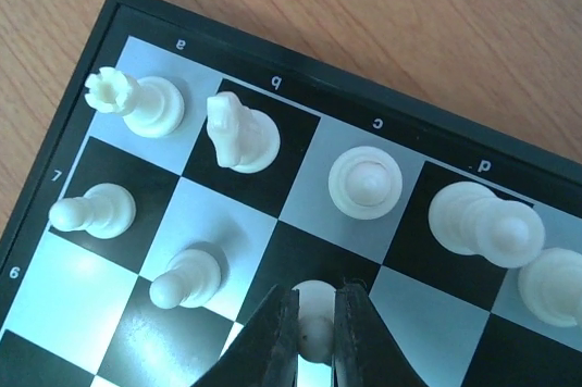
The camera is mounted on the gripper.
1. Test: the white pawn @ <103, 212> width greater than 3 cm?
no
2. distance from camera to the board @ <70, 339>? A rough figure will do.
about 12 cm
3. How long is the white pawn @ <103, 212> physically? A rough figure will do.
about 2 cm
